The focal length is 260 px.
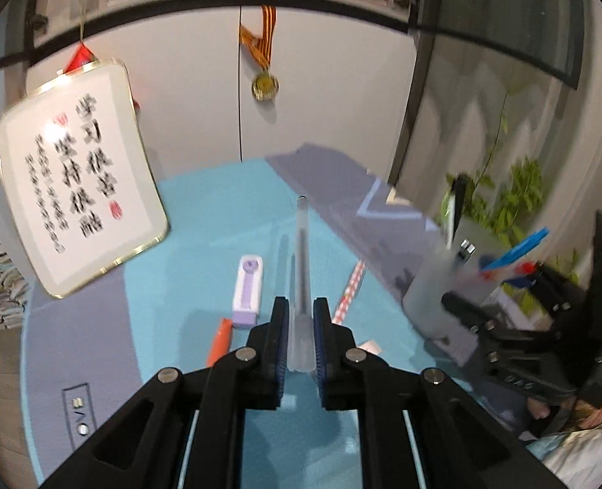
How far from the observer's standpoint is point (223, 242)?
0.282 m

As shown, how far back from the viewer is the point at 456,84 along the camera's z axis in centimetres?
57.0

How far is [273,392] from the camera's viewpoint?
0.219 feet

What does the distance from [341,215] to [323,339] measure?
0.259 metres

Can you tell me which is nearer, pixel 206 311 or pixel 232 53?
pixel 206 311

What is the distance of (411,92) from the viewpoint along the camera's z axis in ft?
2.162

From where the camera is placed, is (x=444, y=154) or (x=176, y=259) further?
(x=444, y=154)

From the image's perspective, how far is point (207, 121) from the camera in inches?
19.73

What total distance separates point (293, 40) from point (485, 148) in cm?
59.6

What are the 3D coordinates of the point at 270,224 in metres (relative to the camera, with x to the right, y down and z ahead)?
(-0.038, -0.025, 0.310)

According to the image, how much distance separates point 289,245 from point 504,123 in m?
0.497

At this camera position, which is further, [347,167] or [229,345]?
[347,167]

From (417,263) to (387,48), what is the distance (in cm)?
62.7

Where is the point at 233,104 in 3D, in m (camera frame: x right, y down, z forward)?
(-0.154, -0.317, 0.500)

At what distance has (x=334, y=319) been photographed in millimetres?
217

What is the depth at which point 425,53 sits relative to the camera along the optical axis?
56.2 centimetres

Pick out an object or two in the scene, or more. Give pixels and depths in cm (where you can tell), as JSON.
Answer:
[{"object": "counter", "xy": [203, 220], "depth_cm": 30.7}, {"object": "clear pen", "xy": [302, 261]}]

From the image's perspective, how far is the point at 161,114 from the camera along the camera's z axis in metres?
0.437
